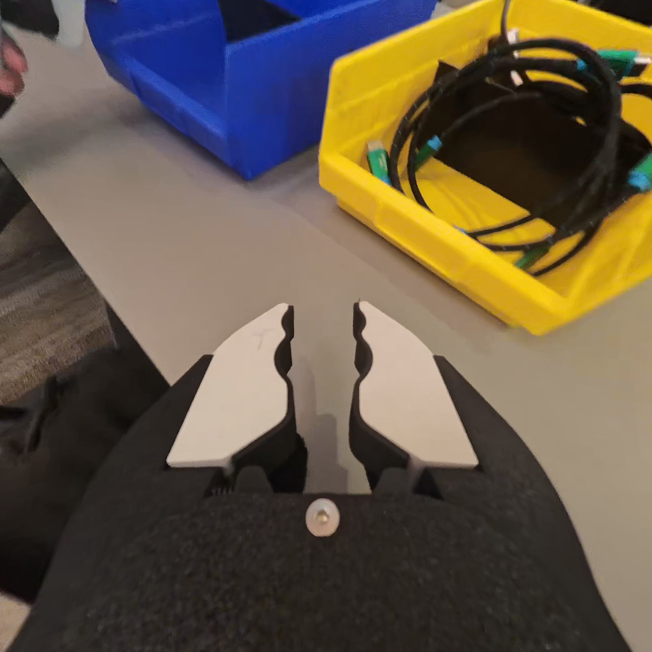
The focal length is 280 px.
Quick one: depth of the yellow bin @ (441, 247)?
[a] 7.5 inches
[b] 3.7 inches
[a]
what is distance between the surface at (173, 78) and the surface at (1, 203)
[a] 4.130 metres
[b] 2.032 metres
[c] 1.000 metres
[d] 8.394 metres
[c]
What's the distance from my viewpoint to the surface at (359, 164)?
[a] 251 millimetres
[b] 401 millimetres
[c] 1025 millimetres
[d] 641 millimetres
[a]
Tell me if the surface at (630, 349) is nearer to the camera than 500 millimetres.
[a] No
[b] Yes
[b]
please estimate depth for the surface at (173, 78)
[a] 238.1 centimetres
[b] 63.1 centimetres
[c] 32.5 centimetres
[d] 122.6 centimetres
[c]
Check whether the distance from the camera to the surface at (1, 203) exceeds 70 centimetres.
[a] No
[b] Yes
[b]
